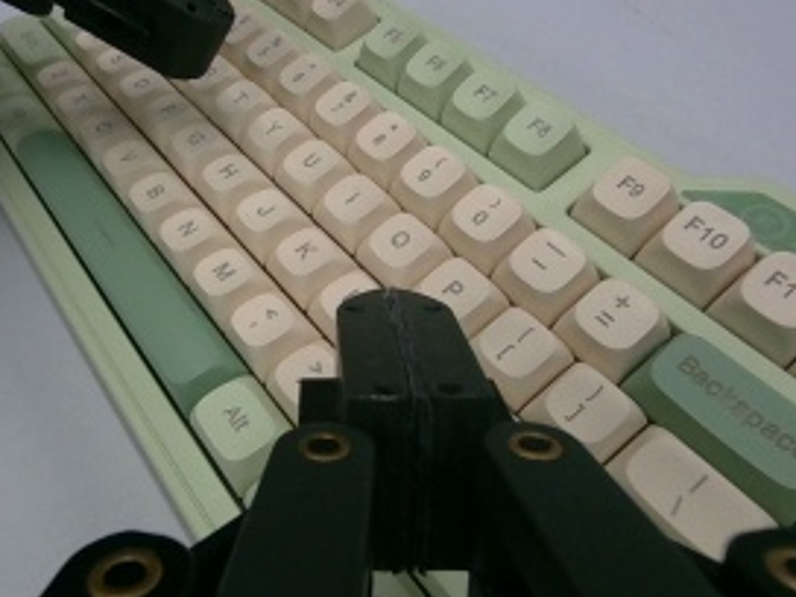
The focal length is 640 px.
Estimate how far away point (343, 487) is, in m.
0.062
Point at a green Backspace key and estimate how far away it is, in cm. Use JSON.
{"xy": [738, 402], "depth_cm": 11.5}
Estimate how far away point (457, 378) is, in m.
0.078
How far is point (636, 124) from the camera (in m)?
0.202
